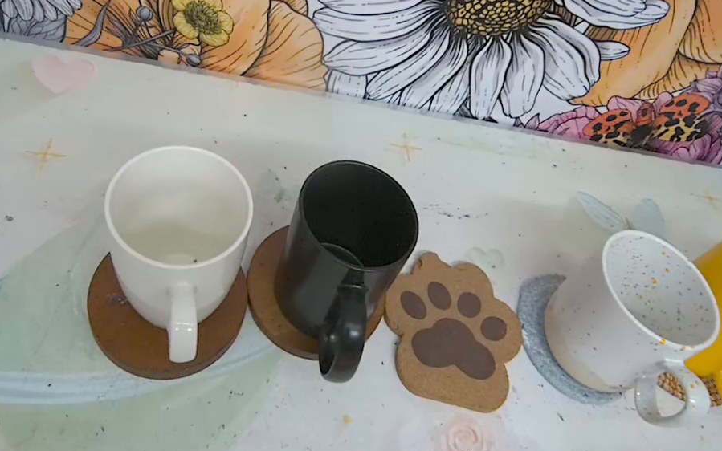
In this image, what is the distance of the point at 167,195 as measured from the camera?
1.127ft

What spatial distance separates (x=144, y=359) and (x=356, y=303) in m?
0.148

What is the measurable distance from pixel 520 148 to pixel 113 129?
1.367ft

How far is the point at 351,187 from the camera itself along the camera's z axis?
1.249ft

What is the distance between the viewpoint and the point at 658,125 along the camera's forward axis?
0.670m

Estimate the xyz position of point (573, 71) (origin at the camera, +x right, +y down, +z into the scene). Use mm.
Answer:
(231, -159, 595)

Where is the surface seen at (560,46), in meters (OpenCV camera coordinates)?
(0.207, -0.176, 0.568)

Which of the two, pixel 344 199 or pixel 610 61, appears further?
pixel 610 61

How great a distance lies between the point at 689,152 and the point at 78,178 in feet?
2.340

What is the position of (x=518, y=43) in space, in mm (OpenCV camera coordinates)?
(162, -178, 560)

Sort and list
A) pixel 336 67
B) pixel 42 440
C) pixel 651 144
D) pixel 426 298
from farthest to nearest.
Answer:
pixel 651 144 → pixel 336 67 → pixel 426 298 → pixel 42 440

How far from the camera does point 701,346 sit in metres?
0.379

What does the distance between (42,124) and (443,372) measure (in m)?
0.380

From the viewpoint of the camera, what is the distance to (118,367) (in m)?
0.358

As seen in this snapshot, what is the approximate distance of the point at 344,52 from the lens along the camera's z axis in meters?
0.557

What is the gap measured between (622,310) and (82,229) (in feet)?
1.287

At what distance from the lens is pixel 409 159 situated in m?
0.547

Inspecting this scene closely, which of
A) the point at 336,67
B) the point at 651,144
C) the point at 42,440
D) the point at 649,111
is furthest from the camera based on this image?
the point at 651,144

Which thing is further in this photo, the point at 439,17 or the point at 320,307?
the point at 439,17

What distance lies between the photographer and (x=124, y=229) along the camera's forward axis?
0.322 metres

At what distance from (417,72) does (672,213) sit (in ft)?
1.050

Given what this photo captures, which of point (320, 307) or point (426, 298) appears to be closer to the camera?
point (320, 307)

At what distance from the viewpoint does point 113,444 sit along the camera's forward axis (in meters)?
0.334
